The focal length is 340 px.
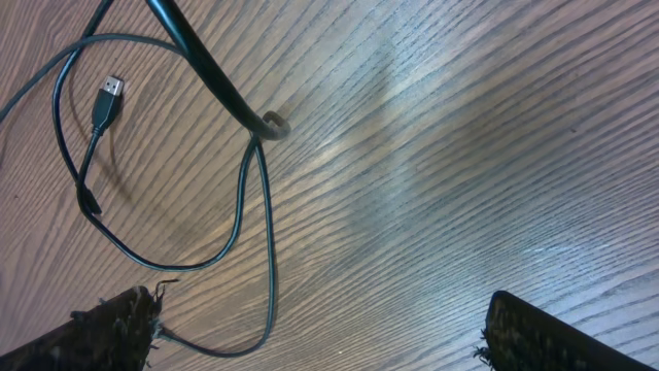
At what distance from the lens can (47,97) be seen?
29.4 centimetres

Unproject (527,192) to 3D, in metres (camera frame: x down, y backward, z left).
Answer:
(0.005, -0.196, -0.118)

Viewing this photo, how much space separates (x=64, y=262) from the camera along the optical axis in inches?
14.07

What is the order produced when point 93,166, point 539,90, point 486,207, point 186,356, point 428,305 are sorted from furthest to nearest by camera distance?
point 186,356
point 93,166
point 428,305
point 486,207
point 539,90

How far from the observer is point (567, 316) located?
20.9cm

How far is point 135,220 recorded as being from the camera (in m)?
0.304

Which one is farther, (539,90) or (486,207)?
(486,207)

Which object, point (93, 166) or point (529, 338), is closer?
point (529, 338)

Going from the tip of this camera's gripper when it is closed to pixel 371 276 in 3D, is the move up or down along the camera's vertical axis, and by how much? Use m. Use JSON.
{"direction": "down", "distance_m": 0.033}

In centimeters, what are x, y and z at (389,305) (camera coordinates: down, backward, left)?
(9.0, -24.7, -4.7)

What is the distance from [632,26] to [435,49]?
0.091m

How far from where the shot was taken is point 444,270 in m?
0.226

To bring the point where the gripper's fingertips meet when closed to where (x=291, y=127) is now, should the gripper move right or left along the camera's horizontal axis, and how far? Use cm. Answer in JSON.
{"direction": "left", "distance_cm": 2.4}

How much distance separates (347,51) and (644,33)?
147mm

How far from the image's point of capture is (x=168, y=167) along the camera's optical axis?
27.5 centimetres

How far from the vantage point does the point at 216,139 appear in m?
0.252

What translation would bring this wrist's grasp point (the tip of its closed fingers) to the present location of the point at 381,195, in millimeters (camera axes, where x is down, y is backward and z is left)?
(-27, -130, -37)

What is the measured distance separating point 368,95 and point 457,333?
0.581 ft

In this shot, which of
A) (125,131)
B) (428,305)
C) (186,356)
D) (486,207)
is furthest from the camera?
(186,356)

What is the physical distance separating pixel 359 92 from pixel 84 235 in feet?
1.024

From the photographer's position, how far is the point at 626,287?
0.194 m

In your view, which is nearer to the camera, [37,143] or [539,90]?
[539,90]

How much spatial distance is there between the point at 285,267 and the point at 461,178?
148 millimetres

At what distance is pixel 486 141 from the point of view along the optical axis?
7.67 inches

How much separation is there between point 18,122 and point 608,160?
469 mm

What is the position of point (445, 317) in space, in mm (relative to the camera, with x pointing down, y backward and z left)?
(95, -236, -84)

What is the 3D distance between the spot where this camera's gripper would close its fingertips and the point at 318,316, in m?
0.191
